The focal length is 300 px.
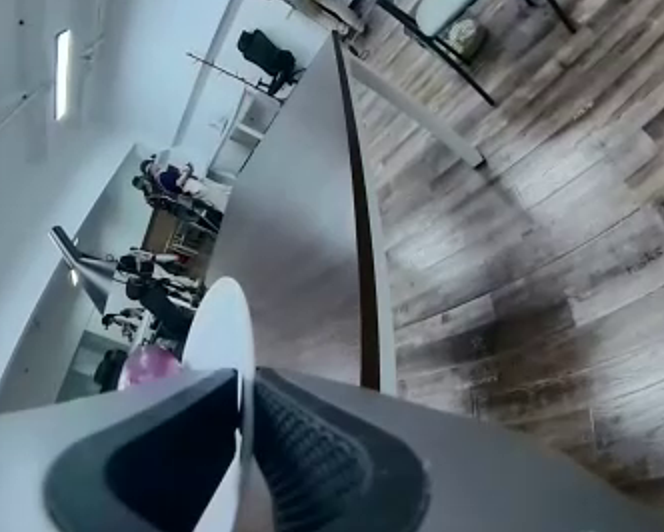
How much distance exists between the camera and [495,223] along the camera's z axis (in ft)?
3.539

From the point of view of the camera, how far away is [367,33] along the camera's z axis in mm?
2603

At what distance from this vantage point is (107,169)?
389.0 centimetres

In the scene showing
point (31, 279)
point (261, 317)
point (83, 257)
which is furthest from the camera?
point (31, 279)

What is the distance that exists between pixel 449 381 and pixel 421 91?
1.545 metres

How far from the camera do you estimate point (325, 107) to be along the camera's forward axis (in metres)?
0.606

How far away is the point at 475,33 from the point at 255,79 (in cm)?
333.6

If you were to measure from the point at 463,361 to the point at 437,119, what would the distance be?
2.781ft

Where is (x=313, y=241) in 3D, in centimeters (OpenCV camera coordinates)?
(-2.7, -3.7, 45.3)

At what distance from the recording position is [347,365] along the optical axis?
0.301 meters

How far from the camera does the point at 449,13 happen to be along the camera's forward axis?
847 millimetres

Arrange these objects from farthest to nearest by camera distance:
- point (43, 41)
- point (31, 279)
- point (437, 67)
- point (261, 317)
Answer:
1. point (31, 279)
2. point (43, 41)
3. point (437, 67)
4. point (261, 317)

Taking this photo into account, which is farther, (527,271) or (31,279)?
(31,279)

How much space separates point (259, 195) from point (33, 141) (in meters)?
4.643

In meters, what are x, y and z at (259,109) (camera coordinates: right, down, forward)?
(-0.998, -2.316, 3.994)

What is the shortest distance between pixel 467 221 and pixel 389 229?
0.444 meters

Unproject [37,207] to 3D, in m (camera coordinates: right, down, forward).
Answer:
(-4.147, -0.754, 2.953)

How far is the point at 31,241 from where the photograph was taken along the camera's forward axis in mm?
2810

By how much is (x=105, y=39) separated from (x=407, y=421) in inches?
203.25

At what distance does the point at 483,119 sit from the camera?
122.9 centimetres

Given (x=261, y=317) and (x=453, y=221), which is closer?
(x=261, y=317)

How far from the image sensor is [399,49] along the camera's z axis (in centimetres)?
200.5

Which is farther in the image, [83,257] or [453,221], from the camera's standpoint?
[453,221]
